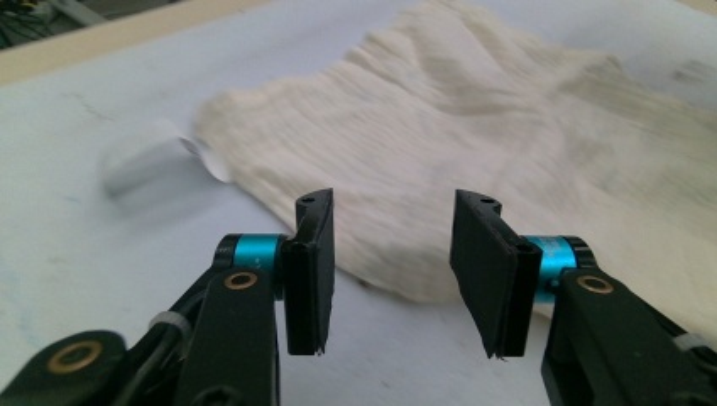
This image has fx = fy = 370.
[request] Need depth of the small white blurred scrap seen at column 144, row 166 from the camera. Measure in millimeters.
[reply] approx. 201 mm
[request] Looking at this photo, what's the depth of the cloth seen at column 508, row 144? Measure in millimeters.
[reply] approx. 246 mm
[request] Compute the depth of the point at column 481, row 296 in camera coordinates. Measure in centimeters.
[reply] approx. 8.8 cm
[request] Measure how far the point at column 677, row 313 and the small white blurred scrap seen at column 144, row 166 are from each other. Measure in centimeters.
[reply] approx. 28.3 cm
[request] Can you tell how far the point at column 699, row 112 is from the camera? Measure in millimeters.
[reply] approx. 286 mm
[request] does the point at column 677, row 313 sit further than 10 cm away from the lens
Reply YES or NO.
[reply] YES
